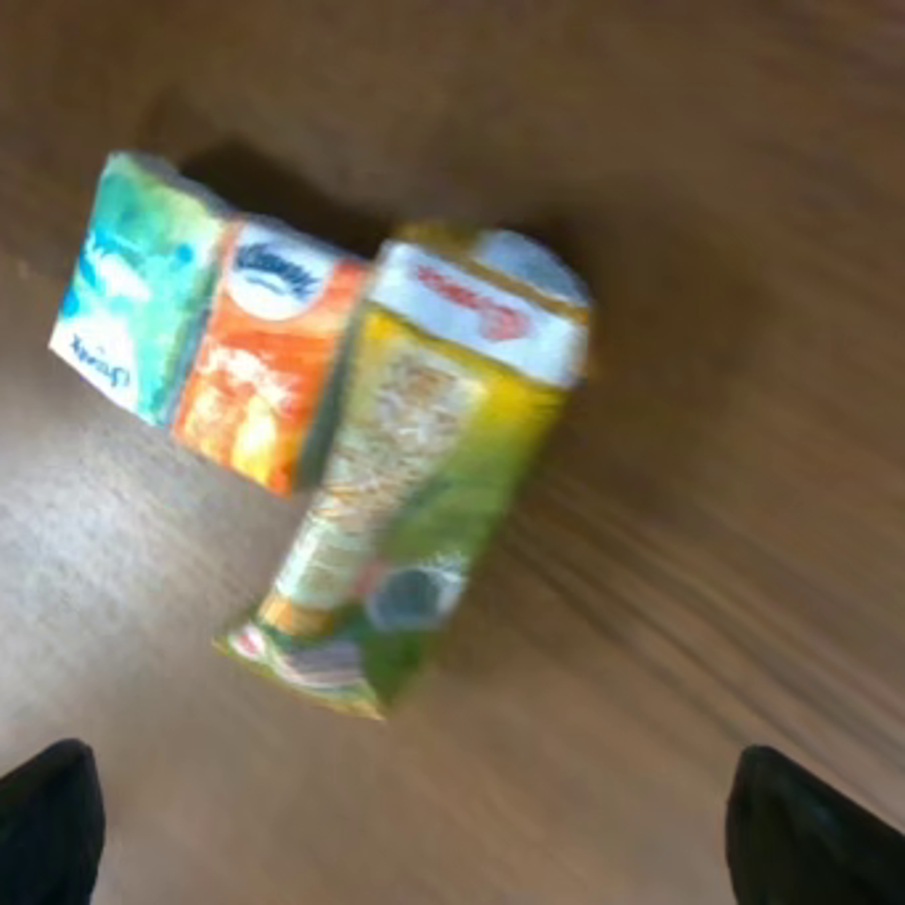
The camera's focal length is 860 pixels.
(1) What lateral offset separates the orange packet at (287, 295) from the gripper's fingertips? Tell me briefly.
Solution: Roughly 0.036m to the left.
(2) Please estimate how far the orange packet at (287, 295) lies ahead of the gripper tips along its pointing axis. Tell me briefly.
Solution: 0.168m in the pointing direction.
